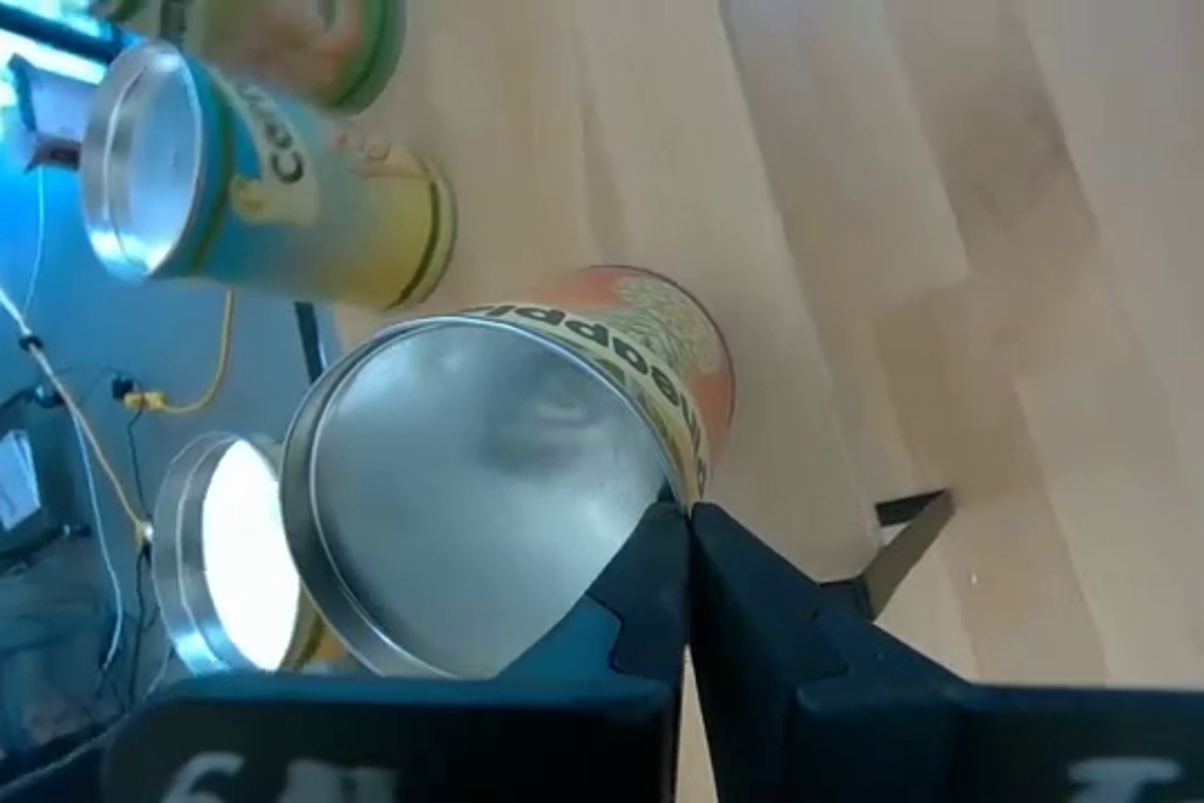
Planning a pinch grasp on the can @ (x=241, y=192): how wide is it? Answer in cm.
6.2
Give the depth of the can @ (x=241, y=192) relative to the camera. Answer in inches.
8.1
